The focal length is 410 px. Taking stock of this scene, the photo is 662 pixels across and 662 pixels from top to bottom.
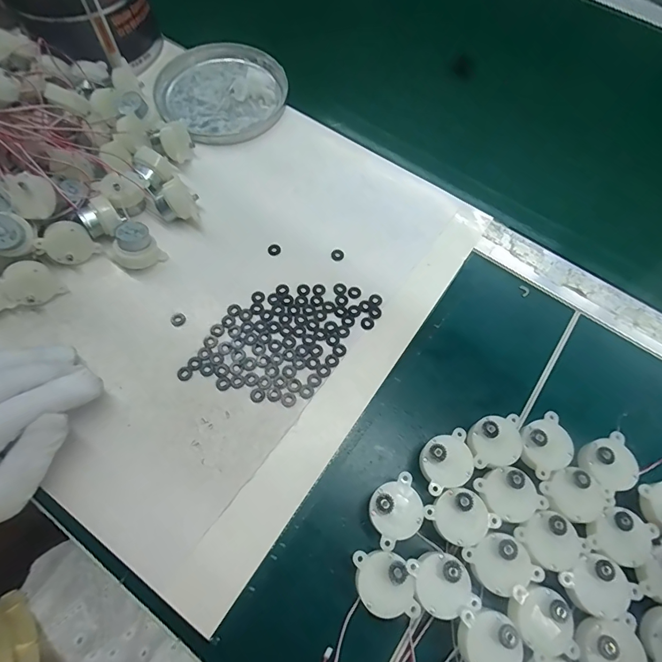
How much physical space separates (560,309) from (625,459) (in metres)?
0.124

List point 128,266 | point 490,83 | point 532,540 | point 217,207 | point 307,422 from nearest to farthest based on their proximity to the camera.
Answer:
point 532,540, point 307,422, point 128,266, point 217,207, point 490,83

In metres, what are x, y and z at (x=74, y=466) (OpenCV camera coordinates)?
(-0.170, 0.089, 0.269)

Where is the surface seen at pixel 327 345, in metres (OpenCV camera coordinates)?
(-0.003, 0.011, 0.313)

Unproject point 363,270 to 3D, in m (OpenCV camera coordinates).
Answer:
(0.027, -0.050, 0.340)

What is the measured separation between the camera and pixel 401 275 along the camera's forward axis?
13.42 inches

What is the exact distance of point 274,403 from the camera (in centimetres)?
29.4

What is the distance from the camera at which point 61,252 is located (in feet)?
1.027

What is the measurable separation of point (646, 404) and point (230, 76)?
484 mm

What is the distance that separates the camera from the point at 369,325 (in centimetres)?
32.1

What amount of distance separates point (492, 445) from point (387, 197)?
0.229 metres

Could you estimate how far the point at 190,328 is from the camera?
1.028 feet

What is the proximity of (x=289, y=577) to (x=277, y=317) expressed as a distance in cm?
17.8

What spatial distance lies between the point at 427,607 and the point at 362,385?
0.139 m

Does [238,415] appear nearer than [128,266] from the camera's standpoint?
Yes

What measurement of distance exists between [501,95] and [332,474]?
1076mm

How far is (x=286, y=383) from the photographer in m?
0.299

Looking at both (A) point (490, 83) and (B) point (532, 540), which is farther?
(A) point (490, 83)

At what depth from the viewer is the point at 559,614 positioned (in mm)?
223

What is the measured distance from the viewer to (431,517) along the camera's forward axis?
0.247 m

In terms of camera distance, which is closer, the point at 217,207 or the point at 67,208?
the point at 67,208

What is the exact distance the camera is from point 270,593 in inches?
9.84

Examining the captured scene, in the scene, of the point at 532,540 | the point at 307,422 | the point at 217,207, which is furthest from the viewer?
the point at 217,207
